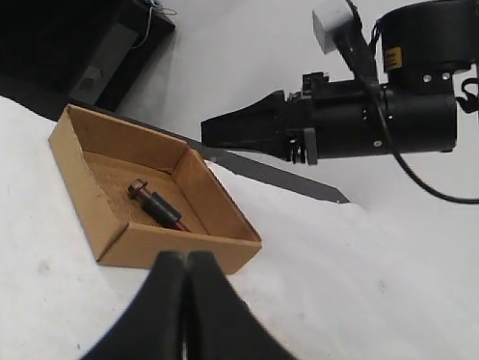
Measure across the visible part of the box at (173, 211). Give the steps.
Physical size ≈ 18.4 cm
Endpoints: (62, 175), (261, 240)
Size in pixels = sqrt((261 - 62)^2 + (240 - 175)^2) = 209 px
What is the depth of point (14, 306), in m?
0.266
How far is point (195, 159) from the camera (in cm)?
50.9
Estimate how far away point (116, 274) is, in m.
0.337
